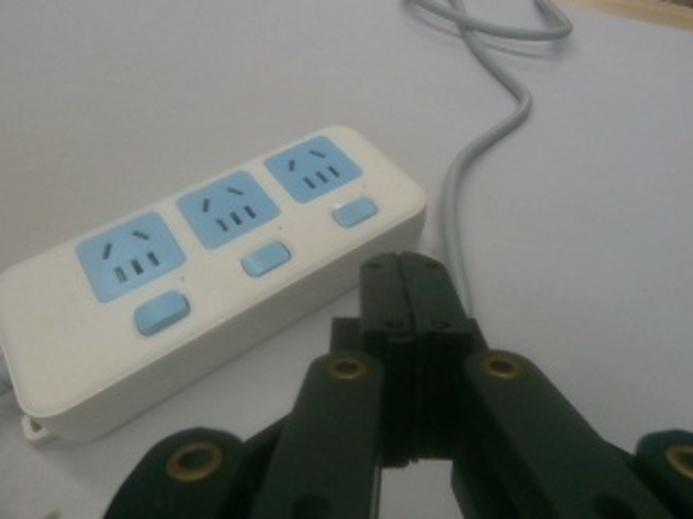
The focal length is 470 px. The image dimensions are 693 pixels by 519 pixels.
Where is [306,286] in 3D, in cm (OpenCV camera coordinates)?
(-1.5, 1.0, 18.3)

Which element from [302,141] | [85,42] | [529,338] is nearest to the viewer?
[529,338]

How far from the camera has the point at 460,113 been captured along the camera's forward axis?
0.283m

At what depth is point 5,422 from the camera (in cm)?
17.4

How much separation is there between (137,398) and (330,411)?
0.129 m

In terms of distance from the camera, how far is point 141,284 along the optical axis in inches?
6.87

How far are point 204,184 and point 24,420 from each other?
0.111 metres

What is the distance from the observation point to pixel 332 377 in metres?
0.070

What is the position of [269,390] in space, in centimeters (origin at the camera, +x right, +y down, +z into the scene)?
(-3.0, 5.1, 18.2)

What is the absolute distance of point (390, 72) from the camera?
0.308m

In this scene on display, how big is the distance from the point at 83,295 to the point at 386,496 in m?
0.129

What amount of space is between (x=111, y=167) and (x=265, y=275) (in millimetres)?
135

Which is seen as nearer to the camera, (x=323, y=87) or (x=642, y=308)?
(x=642, y=308)

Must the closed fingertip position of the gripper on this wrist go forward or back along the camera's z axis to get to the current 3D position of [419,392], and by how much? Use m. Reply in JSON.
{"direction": "back", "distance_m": 0.033}

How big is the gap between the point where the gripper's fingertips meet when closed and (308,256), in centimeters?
7.5

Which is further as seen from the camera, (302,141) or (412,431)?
(302,141)

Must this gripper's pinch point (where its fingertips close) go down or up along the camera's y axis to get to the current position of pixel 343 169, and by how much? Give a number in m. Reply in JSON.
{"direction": "up", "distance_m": 0.047}

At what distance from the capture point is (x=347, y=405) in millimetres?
64

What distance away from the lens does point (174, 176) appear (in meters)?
0.251

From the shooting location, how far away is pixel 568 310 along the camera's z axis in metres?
0.203

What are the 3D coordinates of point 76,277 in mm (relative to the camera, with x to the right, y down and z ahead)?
(-100, 7, 176)

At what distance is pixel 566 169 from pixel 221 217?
18.5 centimetres

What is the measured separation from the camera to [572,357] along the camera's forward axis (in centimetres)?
19.0

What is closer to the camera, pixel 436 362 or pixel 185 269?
pixel 436 362

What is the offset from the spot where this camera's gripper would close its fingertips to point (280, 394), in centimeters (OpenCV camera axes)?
(-3.6, 4.5, 6.9)

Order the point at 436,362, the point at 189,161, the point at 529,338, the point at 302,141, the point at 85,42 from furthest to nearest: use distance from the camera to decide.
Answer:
the point at 85,42, the point at 189,161, the point at 302,141, the point at 529,338, the point at 436,362

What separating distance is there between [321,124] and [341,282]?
12.0 cm
